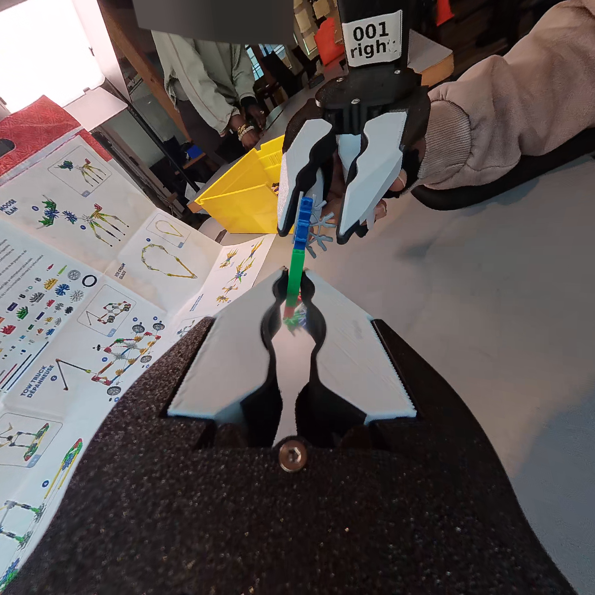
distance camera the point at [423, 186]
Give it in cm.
31.6 cm

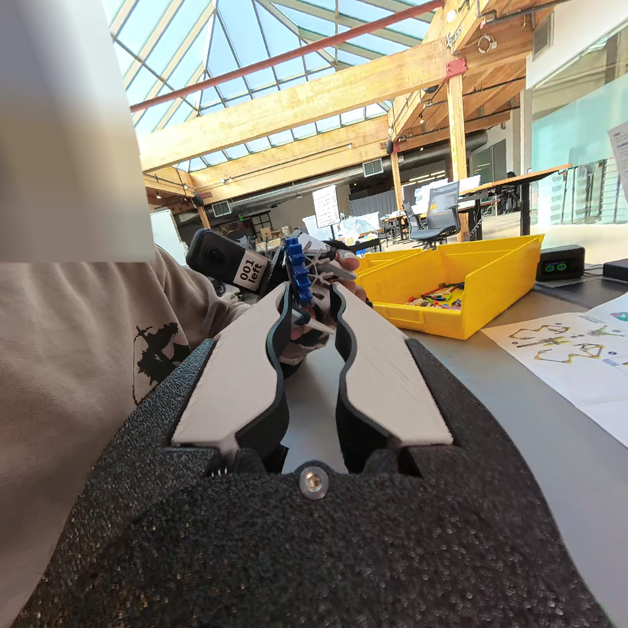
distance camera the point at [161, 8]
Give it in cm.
414.1 cm

